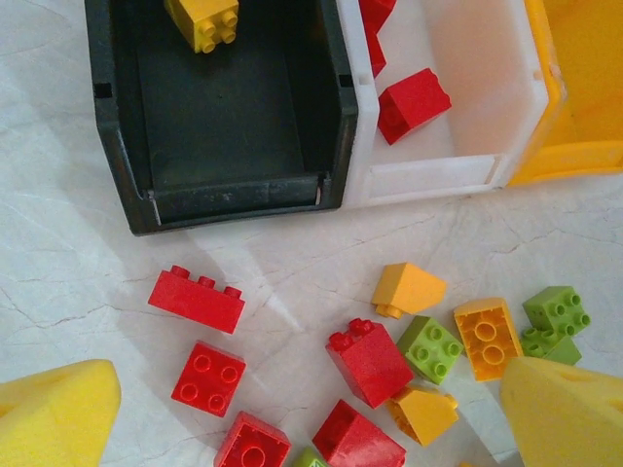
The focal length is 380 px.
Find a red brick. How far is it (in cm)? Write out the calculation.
Pixel: (370, 360)
Endpoints: (346, 327), (393, 396)
Span in the image = √((393 − 346)² + (396 − 327)²) = 83 px
True span ≈ 5.1 cm
Depth = focal length × true span ÷ span in the image = 380 × 5.1 ÷ 83 = 23.3 cm
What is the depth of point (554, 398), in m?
0.075
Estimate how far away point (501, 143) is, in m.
0.250
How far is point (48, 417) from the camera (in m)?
0.070
